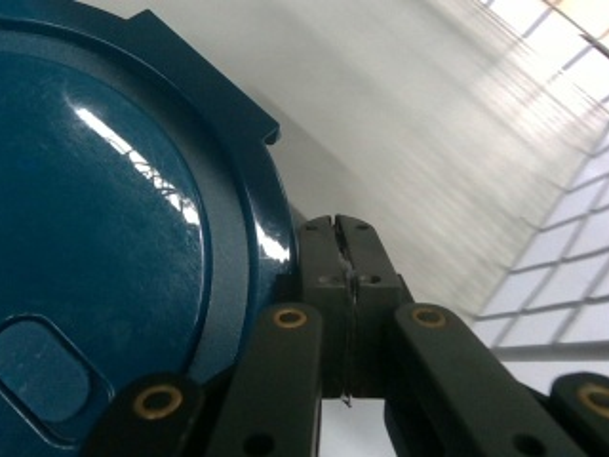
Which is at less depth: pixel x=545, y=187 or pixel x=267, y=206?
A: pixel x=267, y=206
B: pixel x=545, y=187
A
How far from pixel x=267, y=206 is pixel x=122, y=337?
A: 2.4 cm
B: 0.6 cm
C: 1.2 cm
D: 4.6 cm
D
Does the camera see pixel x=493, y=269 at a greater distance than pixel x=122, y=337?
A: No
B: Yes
B
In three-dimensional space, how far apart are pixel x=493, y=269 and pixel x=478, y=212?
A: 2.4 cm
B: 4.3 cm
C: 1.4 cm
A
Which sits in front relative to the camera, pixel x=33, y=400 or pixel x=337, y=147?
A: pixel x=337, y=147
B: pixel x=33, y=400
B
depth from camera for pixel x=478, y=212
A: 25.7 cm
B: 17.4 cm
B
